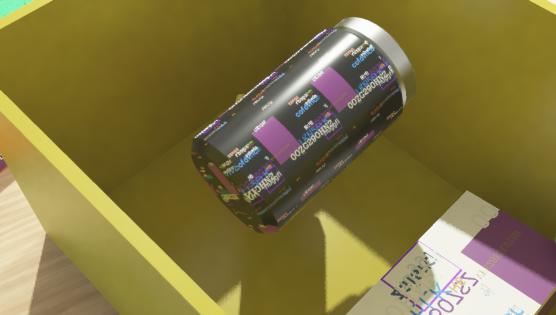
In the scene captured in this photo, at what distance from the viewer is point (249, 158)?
0.380 meters

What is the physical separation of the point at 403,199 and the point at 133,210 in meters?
0.244

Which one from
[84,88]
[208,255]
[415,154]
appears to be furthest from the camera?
[415,154]

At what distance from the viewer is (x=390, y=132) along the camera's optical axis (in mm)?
613

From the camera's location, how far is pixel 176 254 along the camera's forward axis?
1.795ft

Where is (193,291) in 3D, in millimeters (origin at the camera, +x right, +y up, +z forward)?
(-39, -62, 294)

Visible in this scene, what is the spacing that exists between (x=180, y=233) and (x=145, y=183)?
0.210ft

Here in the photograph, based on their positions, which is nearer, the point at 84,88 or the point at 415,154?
the point at 84,88

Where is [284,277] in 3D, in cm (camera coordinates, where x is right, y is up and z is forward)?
(0.6, -10.0, 53.5)

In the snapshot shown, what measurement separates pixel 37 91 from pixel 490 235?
13.71 inches

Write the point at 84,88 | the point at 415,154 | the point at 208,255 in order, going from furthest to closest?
the point at 415,154 > the point at 208,255 > the point at 84,88

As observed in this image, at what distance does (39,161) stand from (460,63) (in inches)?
12.35

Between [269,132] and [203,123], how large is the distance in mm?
253

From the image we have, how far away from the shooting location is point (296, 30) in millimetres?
626

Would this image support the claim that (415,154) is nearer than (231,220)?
No

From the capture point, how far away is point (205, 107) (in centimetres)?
61.6

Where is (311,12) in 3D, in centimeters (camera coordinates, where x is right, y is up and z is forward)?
(3.1, 13.4, 59.1)

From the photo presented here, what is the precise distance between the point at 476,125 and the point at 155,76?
0.877 ft

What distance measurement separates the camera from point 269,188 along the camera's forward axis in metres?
0.381

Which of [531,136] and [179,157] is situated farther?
[179,157]

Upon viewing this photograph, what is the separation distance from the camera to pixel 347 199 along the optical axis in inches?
22.88

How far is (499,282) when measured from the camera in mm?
459

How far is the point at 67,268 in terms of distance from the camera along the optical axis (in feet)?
1.781
